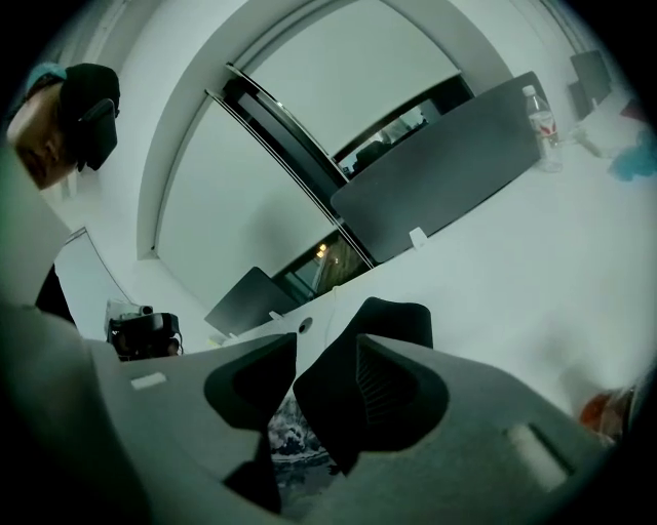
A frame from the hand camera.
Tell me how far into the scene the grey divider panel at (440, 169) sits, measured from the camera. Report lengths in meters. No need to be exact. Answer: 0.32
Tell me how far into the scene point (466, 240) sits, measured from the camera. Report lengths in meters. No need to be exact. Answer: 0.32
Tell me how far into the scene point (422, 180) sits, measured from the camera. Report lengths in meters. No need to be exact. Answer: 0.34
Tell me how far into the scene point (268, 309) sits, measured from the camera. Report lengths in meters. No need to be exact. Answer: 0.66
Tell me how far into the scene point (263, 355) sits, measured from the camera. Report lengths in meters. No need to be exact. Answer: 0.06
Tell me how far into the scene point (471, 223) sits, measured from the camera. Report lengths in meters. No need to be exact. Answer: 0.34
